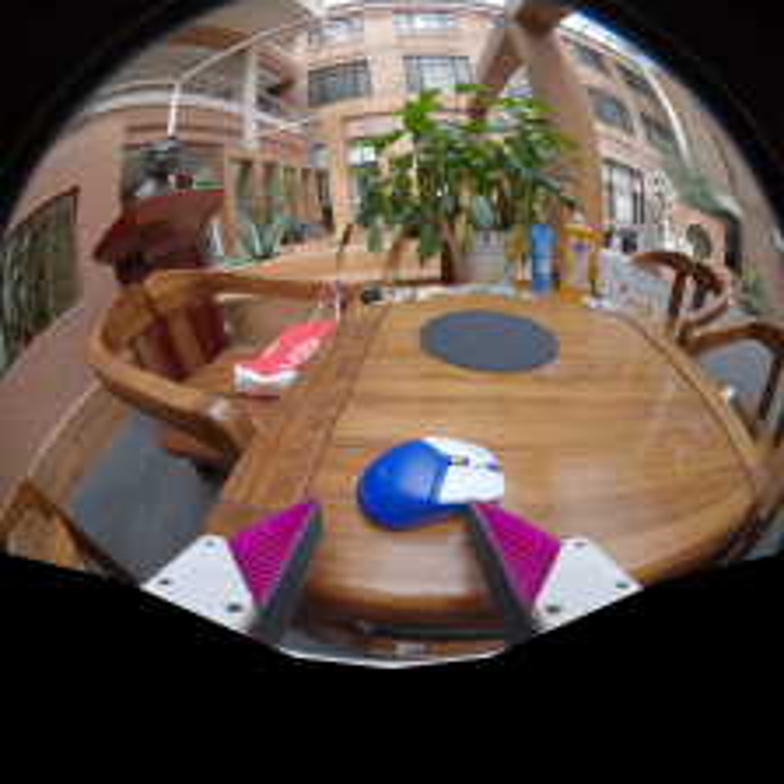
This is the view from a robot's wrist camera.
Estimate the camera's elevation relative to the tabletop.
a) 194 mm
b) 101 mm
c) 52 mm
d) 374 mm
a
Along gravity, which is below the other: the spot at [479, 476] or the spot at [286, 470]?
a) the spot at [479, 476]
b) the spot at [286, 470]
b
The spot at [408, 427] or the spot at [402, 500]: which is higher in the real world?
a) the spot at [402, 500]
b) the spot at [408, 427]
a
